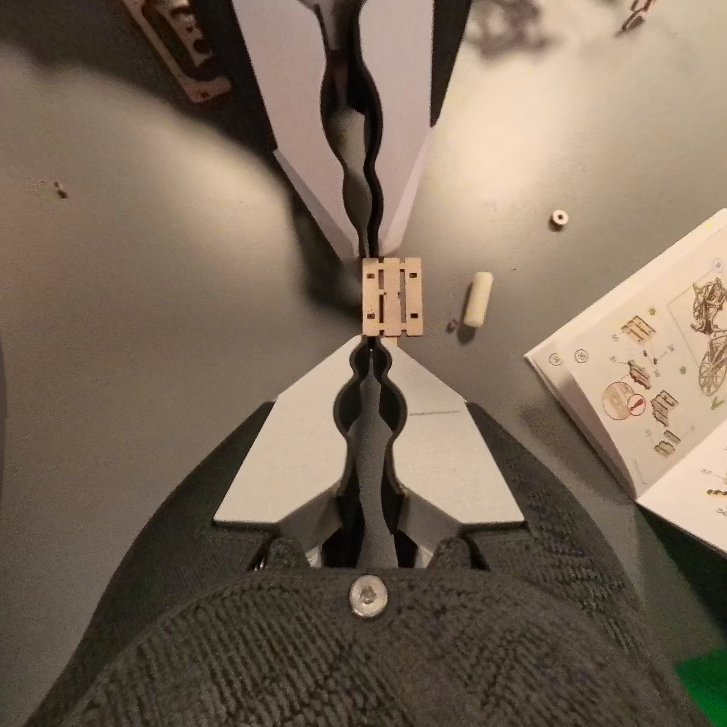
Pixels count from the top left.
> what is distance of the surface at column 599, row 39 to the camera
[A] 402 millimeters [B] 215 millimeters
[B] 215 millimeters
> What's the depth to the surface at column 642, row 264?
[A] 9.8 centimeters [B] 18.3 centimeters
[B] 18.3 centimeters
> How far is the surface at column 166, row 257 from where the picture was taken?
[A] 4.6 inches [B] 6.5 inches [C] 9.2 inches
[B] 6.5 inches
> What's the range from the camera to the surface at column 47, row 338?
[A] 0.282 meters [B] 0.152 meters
[B] 0.152 meters
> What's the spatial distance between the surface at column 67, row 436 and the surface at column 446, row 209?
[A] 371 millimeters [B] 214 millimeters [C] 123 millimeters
[B] 214 millimeters
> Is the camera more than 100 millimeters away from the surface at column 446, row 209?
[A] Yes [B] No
[A] Yes
